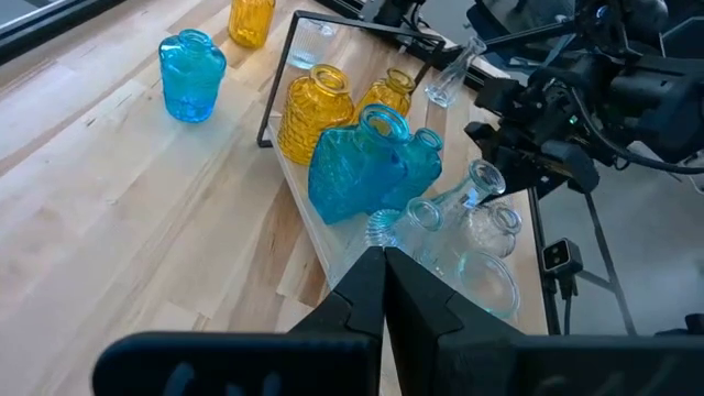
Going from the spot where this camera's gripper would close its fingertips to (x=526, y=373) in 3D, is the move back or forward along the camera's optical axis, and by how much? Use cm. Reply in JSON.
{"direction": "back", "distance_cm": 7.4}

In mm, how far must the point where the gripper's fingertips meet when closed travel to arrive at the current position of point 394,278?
26

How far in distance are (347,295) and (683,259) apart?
3.70 metres

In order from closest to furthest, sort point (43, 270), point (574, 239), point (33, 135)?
point (43, 270), point (33, 135), point (574, 239)

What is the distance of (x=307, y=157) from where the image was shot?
399 mm

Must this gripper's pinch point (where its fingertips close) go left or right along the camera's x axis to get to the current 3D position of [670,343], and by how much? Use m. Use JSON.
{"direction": "right", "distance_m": 0.022}

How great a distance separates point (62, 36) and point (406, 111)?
42.7 cm

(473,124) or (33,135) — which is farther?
(473,124)

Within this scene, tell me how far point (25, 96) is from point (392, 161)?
0.39 meters

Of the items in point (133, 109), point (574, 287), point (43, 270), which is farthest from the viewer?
point (574, 287)

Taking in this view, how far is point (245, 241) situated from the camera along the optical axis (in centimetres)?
37.9

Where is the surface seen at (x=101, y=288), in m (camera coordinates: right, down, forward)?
(-0.215, 0.075, 0.301)

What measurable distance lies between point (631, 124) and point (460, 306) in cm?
36.9

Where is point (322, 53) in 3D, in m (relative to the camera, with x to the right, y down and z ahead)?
(-0.055, -0.259, 0.622)

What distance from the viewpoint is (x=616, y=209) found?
9.022ft

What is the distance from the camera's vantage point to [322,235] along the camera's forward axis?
367mm

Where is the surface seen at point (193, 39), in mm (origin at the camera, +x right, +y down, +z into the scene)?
(-175, -176, 383)

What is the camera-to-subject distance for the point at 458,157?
0.63 metres

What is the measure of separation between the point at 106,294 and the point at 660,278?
3.17 m

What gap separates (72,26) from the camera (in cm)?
44.3

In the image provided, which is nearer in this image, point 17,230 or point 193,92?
point 17,230

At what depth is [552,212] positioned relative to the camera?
2.32 metres

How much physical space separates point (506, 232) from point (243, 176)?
11.87 inches

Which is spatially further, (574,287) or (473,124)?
(574,287)

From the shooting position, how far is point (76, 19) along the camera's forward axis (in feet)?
1.47

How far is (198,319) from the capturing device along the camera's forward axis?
12.53 inches

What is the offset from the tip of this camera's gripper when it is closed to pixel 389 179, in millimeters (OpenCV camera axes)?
(23, -39, 224)
